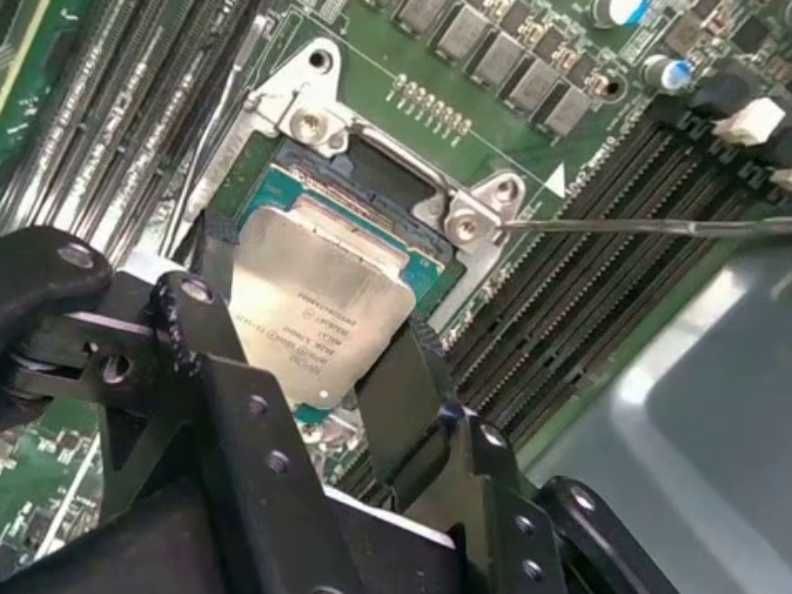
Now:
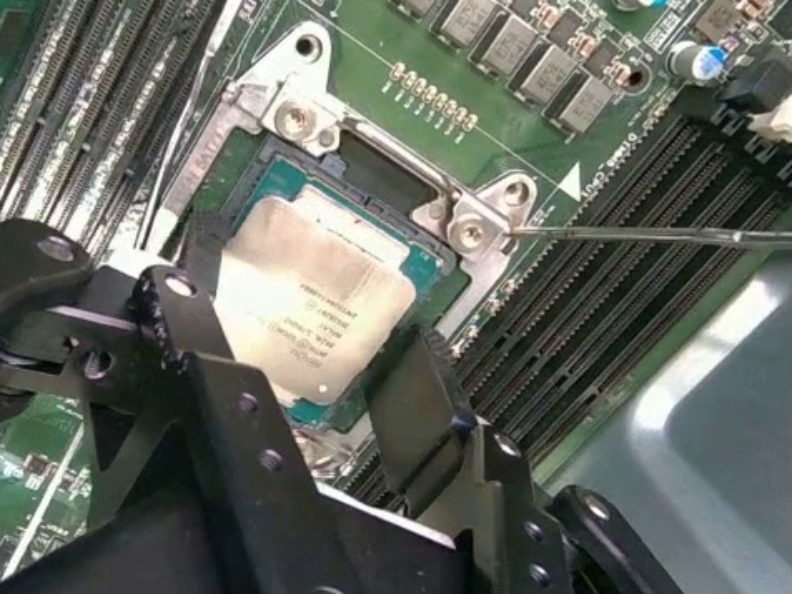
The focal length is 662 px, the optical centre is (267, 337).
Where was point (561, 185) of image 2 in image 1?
[547, 183]
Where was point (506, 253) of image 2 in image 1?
[498, 245]
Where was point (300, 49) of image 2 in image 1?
[313, 62]
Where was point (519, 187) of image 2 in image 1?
[510, 185]
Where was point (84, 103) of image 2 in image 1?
[119, 110]
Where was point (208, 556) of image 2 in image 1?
on the gripper
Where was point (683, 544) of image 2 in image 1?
[656, 507]
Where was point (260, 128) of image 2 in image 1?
[277, 132]
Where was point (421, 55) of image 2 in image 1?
[421, 68]
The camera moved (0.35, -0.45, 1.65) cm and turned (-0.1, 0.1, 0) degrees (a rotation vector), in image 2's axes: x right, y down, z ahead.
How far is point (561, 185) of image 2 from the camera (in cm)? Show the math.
In image 1: (547, 183)
Lens distortion: small
Without the rotation = (547, 183) rotated by (0.1, -0.1, 0) degrees = (546, 182)
Shift in x = 546 - 561 = -15 px
Pixels from centre = 546 - 267 = 279 px
Depth = (focal length × move right - pixels from centre × move ahead) / shift = (662 × 0.35 - 279 × 1.65) / (-15) = (231.7 - 460.35) / (-15) = -228.65 / (-15) = 15.2 cm
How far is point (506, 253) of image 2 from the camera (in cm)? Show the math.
In image 1: (498, 245)
Lens distortion: small
Without the rotation = (498, 245) rotated by (0.1, -0.1, 0) degrees = (497, 244)
Shift in x = 497 - 506 = -9 px, too small to triangulate
Depth by eye ≈ 15.1 cm
